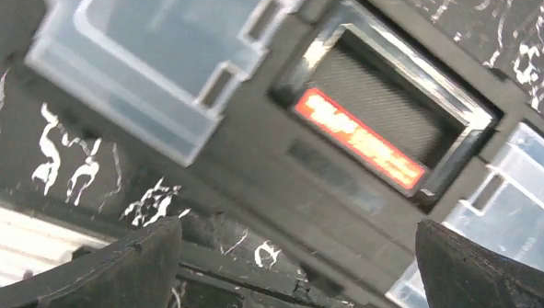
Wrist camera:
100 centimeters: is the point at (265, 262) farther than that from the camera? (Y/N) N
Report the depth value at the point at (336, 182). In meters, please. I'd estimate 0.238 meters.
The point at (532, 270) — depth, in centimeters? It's 9.0 centimeters away.
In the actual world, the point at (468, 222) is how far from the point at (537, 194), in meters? About 0.048 meters.
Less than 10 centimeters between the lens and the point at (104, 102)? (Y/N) N
